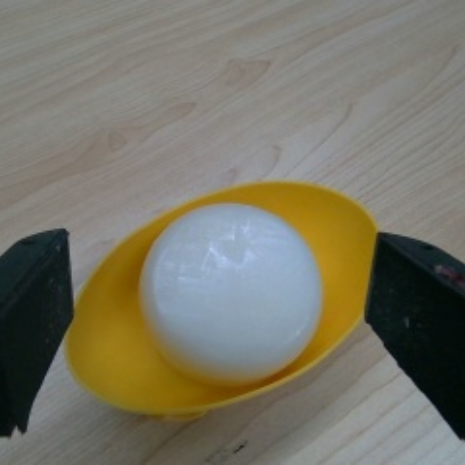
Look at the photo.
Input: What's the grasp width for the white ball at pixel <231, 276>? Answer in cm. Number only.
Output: 6.3
